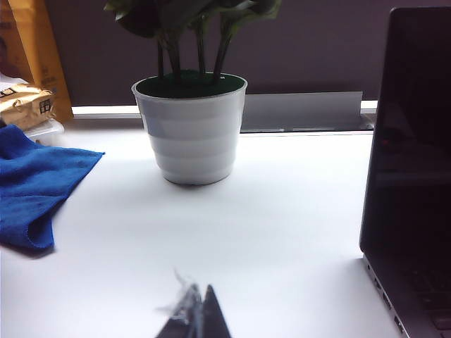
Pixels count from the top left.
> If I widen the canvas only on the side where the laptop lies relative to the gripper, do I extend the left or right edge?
right
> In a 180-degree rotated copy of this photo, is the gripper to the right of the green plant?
no
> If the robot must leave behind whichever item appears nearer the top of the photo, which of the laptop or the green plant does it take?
the laptop
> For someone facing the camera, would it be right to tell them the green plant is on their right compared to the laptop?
yes
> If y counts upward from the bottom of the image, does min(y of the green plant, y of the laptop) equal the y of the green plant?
no
